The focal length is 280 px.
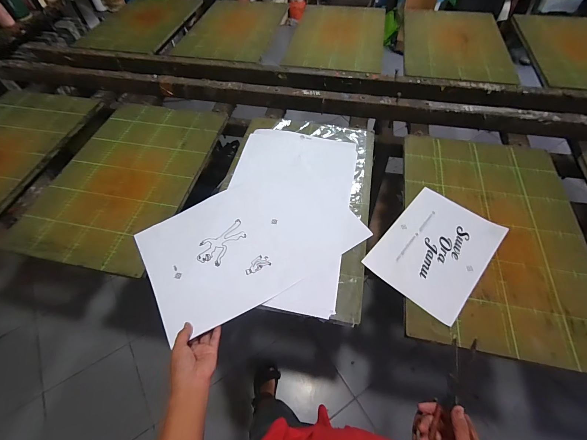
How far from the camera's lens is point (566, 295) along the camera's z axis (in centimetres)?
58.1

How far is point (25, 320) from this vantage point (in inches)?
59.51

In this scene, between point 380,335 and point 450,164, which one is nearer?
point 450,164

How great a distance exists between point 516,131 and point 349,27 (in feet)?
2.631

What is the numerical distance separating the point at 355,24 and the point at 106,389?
2022 mm

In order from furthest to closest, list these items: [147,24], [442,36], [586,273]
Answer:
[147,24] > [442,36] > [586,273]

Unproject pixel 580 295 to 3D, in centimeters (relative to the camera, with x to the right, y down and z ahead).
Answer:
(58.4, 15.3, 57.6)

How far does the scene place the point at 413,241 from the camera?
2.156 ft

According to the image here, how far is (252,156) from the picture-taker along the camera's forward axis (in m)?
0.802

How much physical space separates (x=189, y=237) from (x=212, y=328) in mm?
232

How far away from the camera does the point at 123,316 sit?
4.600 ft

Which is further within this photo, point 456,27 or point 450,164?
point 456,27

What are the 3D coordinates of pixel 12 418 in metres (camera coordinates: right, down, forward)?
(-1.291, 0.911, 1.290)

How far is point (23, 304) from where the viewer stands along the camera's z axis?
1.535m

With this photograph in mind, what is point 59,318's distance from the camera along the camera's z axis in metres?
1.471

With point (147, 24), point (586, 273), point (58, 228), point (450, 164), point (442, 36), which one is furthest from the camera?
point (147, 24)

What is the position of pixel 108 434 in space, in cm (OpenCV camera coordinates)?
(-81.9, 94.8, 124.7)

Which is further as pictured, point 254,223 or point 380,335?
point 380,335

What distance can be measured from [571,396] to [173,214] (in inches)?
71.41

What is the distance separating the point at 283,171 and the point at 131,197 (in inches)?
16.19

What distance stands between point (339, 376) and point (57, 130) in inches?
56.93

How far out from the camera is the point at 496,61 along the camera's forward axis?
1.092 metres

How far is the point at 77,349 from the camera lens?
4.556 feet
